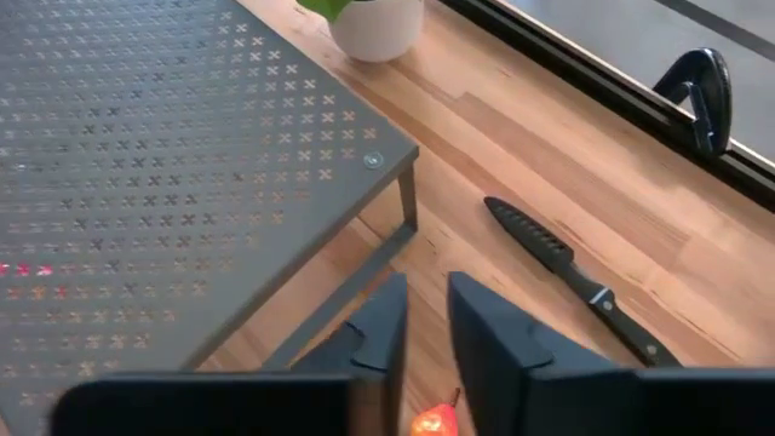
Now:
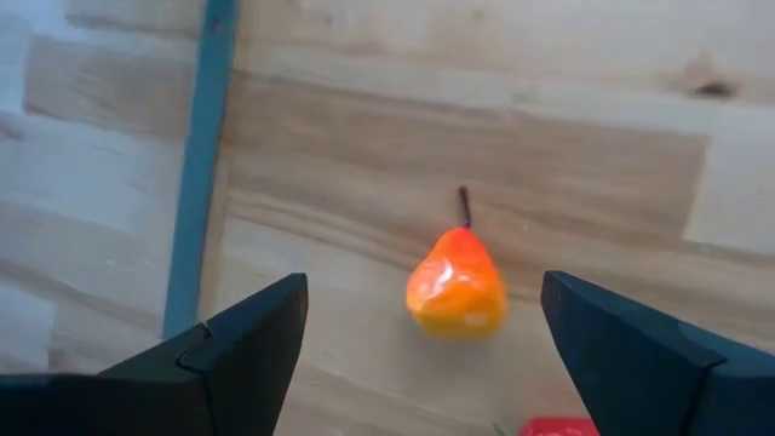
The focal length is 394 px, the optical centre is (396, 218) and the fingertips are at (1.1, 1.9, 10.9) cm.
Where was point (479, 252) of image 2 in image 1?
[455, 420]
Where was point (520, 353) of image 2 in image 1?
out of view
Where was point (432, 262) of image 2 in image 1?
[433, 414]
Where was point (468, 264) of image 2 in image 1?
[446, 424]
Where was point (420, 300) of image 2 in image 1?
[423, 430]
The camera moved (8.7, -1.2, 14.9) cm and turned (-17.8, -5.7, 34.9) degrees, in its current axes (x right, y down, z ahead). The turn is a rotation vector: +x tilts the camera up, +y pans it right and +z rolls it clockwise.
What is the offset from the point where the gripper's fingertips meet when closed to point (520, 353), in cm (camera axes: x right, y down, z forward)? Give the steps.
Same point in image 1: out of view, so can't triangulate
Estimated depth ≈ 14.3 cm
Right of the camera = (x - centre x) * depth / focal length = (520 - 396) * 14.3 / 394 = 4.5 cm
Down from the camera = (y - centre y) * depth / focal length = (353 - 218) * 14.3 / 394 = 4.9 cm
From the fingertips = (right, down, depth) - fingertips = (4.5, 4.9, 14.3) - (1.1, 1.9, 10.9) = (3.4, 3.0, 3.4) cm
Between the fingers? no
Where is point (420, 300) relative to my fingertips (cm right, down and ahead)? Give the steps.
Same point in image 1: (423, 430)
Lens distortion: small
Without the rotation = (423, 430) rotated by (17.8, 5.7, -34.9) degrees = (531, 241)
Parallax in x = 531 - 420 = 111 px
Pixels from centre = 531 - 396 = 135 px
Depth = (focal length * move right - pixels from centre * move ahead) / parallax = (394 * 8.7 - 135 * 14.9) / 111 = (3427.8 - 2011.5) / 111 = 1416.3 / 111 = 12.8 cm
Right of the camera = (x - centre x) * depth / focal length = (420 - 396) * 12.8 / 394 = 0.8 cm
Down from the camera = (y - centre y) * depth / focal length = (300 - 218) * 12.8 / 394 = 2.7 cm
From the fingertips = (right, down, depth) - fingertips = (0.8, 2.7, 12.8) - (1.1, 1.9, 10.9) = (-0.3, 0.8, 1.9) cm
Between the fingers? maybe
